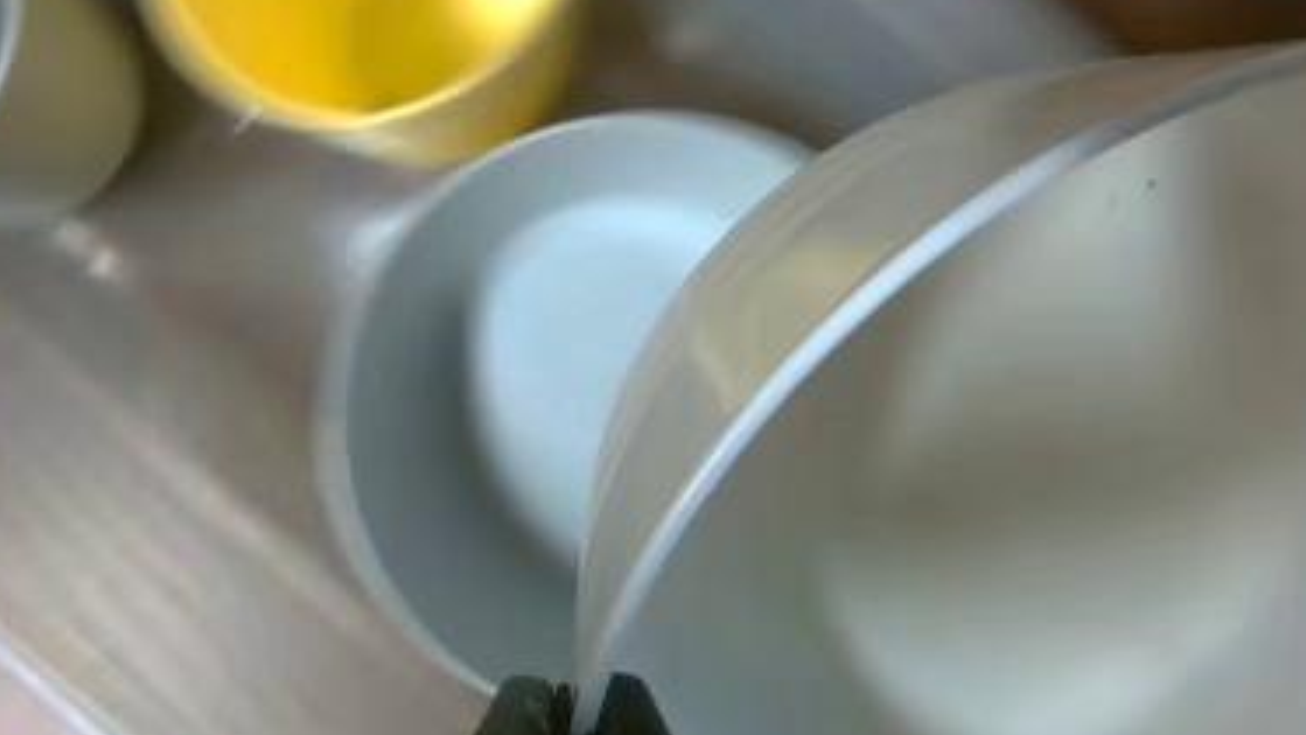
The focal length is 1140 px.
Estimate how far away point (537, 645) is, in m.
0.237
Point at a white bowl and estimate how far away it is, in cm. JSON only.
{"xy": [551, 246], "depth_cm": 25.2}
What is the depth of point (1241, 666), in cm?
14.3
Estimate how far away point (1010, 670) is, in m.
0.147
